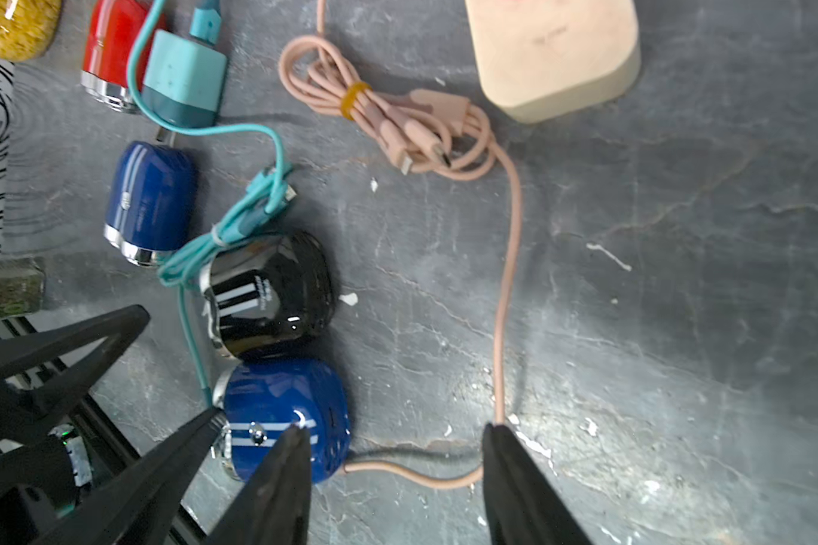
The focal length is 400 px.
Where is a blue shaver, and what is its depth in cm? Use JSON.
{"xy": [154, 181], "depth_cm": 24.1}
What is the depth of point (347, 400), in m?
0.20
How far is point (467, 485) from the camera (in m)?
0.17
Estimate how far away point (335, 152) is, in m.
0.20
